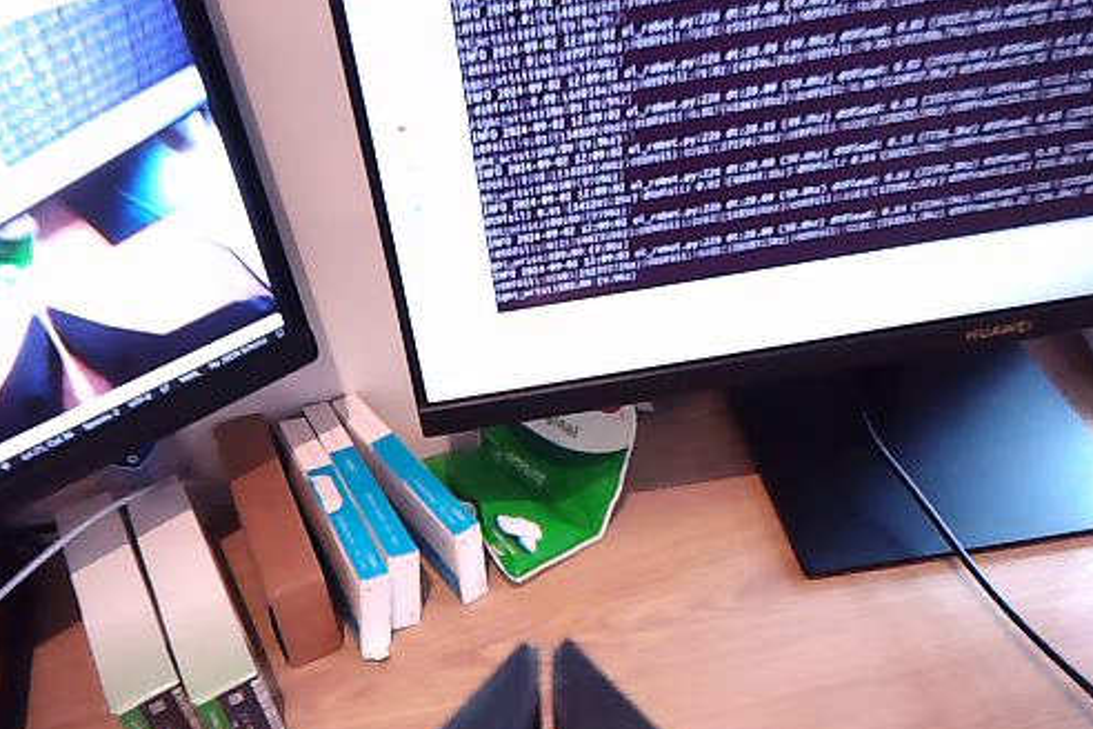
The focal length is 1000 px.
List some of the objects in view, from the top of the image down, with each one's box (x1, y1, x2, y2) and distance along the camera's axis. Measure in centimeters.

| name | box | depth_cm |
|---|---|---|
| white and green box | [331, 396, 489, 605] | 52.7 |
| white and green box | [302, 402, 422, 631] | 53.2 |
| green plastic packet | [427, 407, 635, 582] | 59.6 |
| brown box | [215, 416, 342, 665] | 51.9 |
| white and green box | [278, 418, 391, 660] | 50.7 |

